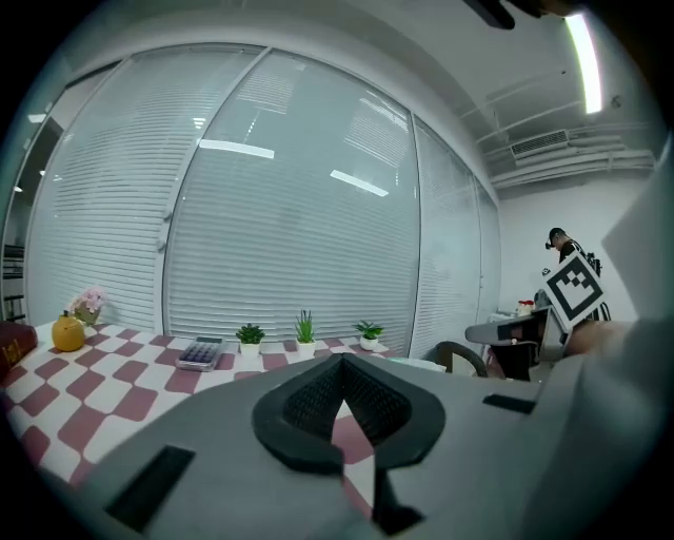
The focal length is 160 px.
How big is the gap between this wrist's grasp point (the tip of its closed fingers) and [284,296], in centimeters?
46.1

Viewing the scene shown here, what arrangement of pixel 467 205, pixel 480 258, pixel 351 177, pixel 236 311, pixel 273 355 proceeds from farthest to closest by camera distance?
pixel 480 258 → pixel 467 205 → pixel 351 177 → pixel 236 311 → pixel 273 355

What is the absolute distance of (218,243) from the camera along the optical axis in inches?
16.89

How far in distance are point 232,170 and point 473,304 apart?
1.894 meters

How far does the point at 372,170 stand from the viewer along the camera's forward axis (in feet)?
2.226

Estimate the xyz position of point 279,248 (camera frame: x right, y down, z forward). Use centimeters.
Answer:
(-19.9, -7.9, 51.7)

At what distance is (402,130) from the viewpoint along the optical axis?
2.590 feet

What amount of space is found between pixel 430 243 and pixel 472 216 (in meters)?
0.880

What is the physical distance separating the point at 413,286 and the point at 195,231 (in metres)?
0.954

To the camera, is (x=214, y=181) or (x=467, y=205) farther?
(x=467, y=205)

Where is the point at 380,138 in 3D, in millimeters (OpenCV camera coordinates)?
(231, -729, 707)

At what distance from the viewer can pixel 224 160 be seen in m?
0.416

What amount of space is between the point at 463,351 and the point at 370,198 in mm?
1191

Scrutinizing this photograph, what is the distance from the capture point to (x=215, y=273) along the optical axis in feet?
1.401

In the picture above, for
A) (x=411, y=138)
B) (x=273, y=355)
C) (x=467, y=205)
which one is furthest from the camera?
(x=467, y=205)

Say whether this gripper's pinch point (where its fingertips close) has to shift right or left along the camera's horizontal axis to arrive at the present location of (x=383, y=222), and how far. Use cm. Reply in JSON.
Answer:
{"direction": "right", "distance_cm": 20.2}

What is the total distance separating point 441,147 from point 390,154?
0.786 meters

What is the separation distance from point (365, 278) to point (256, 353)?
486 mm

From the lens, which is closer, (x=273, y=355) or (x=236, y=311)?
(x=273, y=355)

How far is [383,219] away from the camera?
705mm

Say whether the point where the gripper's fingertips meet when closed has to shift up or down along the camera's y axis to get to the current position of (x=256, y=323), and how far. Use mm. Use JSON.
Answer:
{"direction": "down", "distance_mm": 119}

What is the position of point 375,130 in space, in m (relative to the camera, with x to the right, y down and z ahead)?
(0.203, -0.779, 0.693)

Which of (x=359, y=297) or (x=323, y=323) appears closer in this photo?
(x=323, y=323)

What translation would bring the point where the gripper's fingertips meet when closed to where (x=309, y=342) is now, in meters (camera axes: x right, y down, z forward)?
(-0.090, 0.144, 0.310)

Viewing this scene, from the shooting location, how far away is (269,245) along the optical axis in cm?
50.1

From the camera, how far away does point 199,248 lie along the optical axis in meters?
0.402

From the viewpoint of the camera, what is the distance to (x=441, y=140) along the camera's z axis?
1.018 meters
